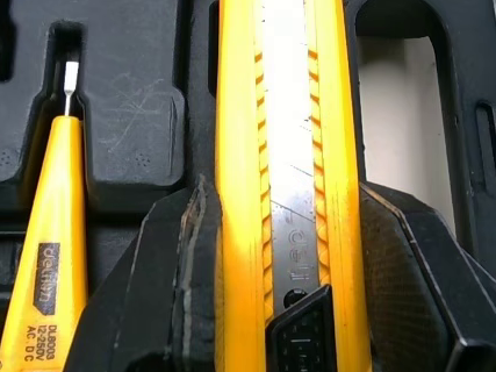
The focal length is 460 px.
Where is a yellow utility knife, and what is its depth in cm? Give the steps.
Position in the image: (50, 290)
Edges: (19, 259), (86, 275)
Size in the image = sqrt((86 - 19)**2 + (275 - 259)**2) = 69 px
Physical size ~ 1.5 cm
Distance = focal length * physical size / size in the image = 460 * 1.5 / 69 = 10.0 cm
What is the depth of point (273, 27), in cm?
10.6
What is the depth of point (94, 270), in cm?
11.0
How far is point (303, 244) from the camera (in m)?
0.094
